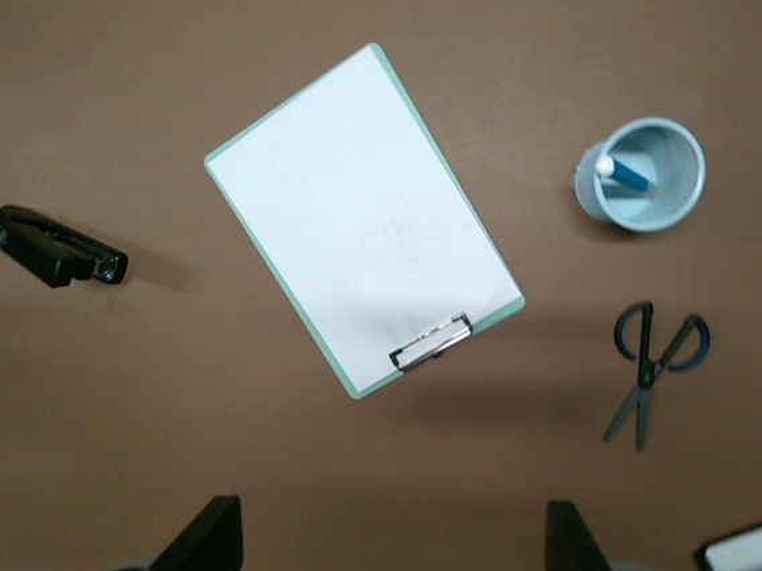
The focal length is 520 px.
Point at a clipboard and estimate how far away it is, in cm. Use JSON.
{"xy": [350, 201], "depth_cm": 54.6}
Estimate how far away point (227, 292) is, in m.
0.577
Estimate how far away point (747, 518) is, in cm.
56.9
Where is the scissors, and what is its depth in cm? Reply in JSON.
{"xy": [651, 369], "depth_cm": 54.8}
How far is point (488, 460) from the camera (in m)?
0.586
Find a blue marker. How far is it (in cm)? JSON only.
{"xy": [609, 168], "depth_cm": 40.9}
